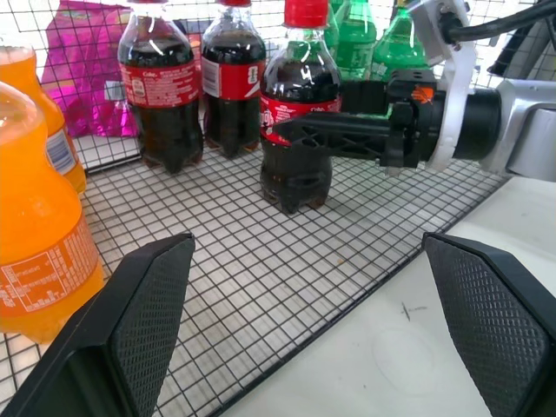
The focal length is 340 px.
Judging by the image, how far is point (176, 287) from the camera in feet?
0.290

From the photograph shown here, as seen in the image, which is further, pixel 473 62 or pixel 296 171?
pixel 296 171

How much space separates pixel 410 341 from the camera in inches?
8.12

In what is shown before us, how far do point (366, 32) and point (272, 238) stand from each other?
282 mm

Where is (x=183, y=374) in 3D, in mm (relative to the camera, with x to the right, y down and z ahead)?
(-50, 89, 185)

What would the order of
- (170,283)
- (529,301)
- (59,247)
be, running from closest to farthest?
(529,301) < (170,283) < (59,247)

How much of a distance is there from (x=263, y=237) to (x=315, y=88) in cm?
11.8

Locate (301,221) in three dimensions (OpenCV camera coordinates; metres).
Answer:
(0.021, 0.009, 0.292)

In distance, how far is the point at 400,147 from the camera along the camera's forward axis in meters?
0.211

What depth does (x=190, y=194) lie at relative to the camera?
0.315m

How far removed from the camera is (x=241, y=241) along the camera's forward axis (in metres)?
0.269

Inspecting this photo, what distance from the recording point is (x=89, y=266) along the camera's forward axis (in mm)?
191

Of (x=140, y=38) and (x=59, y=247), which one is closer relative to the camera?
(x=59, y=247)

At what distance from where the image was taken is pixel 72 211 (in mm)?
173

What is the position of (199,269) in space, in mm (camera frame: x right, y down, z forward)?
(-55, 42, 244)

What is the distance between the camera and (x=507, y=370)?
0.219 feet

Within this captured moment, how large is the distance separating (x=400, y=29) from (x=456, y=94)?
156 mm

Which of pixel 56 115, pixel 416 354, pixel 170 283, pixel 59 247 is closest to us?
pixel 170 283

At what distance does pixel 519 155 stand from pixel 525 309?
184 mm

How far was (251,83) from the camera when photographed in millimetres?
313

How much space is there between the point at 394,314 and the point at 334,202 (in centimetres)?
12.2

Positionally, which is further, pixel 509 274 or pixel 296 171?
pixel 296 171

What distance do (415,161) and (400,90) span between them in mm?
47
